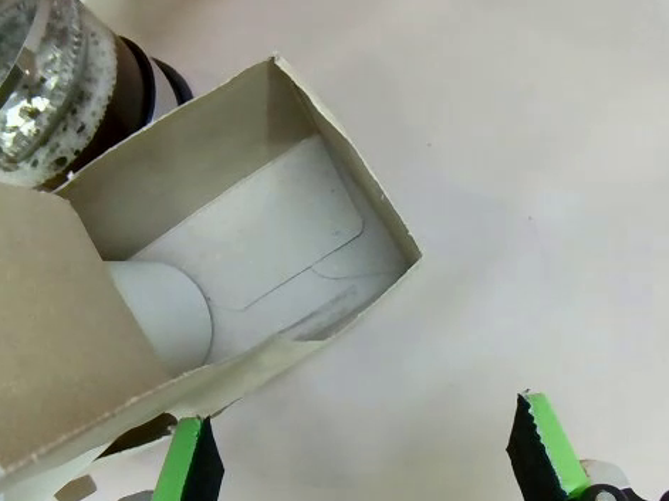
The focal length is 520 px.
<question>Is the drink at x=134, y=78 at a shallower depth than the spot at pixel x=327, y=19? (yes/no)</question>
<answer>Yes</answer>
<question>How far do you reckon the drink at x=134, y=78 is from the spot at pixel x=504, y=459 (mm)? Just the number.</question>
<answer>246</answer>
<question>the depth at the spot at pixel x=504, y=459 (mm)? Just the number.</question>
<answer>223</answer>
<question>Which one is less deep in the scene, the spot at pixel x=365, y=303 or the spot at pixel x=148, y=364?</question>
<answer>spot at pixel x=148, y=364</answer>
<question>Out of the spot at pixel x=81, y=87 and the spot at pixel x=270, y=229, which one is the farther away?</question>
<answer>spot at pixel x=270, y=229</answer>
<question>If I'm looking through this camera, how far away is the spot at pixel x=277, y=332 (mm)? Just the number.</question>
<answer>247</answer>
